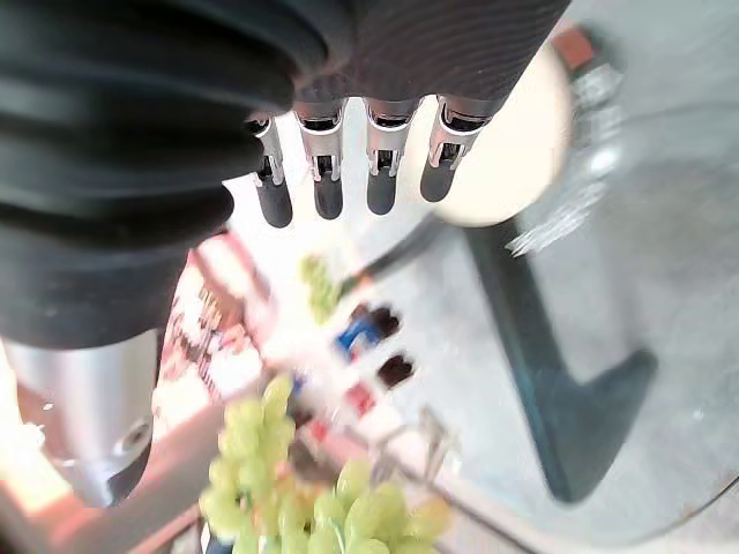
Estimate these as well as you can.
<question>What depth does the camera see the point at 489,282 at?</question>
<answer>About 0.476 meters</answer>
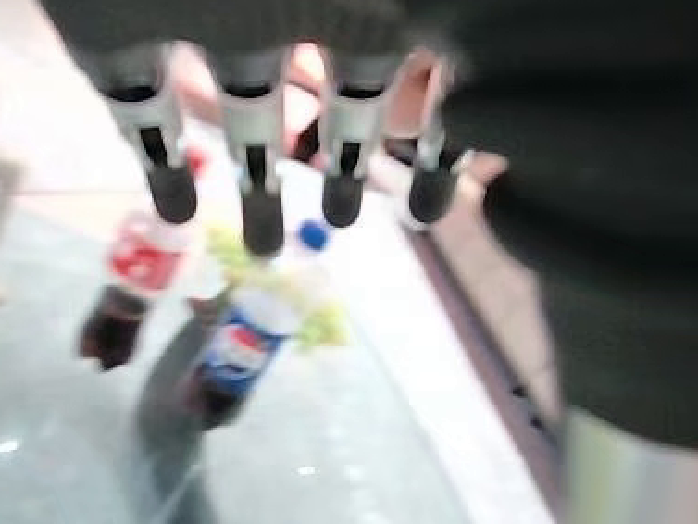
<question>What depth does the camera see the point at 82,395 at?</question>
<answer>About 0.475 meters</answer>
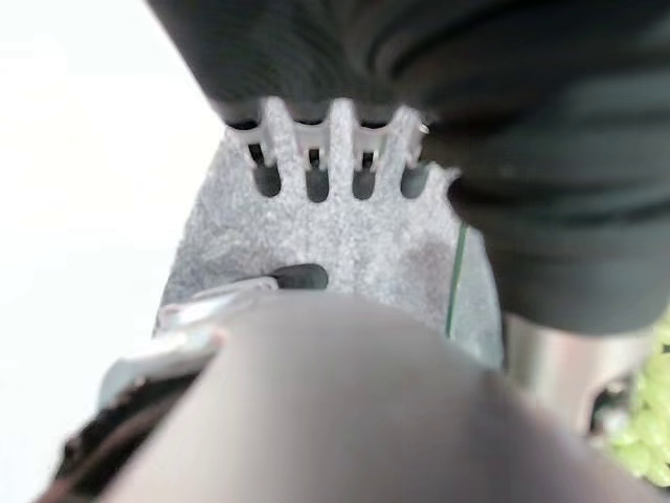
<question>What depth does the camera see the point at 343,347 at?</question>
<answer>About 0.144 meters</answer>
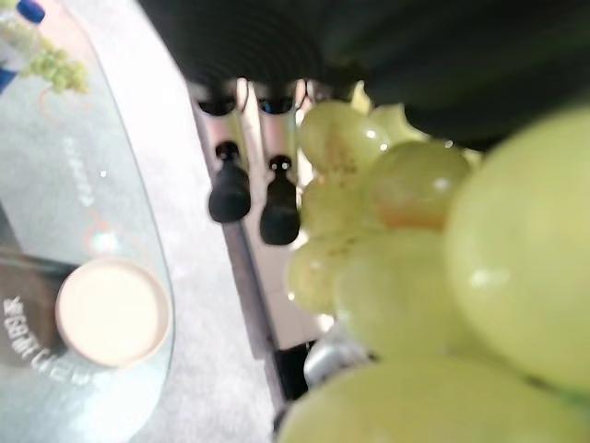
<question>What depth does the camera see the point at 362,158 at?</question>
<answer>About 0.103 meters</answer>
